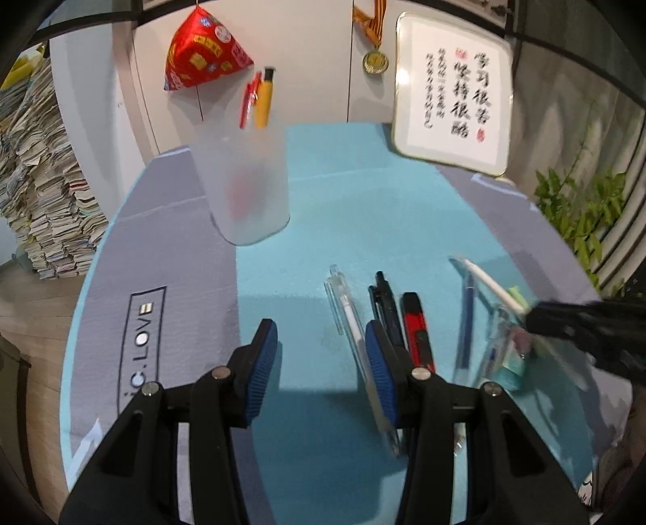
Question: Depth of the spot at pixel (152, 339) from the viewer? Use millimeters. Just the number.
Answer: 141

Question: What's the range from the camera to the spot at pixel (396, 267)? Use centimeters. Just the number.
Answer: 18.9

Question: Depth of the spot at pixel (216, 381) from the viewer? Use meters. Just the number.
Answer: 0.072

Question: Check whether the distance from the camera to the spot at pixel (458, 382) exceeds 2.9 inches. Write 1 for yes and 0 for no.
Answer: 1

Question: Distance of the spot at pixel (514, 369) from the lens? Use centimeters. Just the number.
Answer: 12.2

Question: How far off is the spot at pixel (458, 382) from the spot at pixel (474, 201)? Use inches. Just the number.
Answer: 8.6

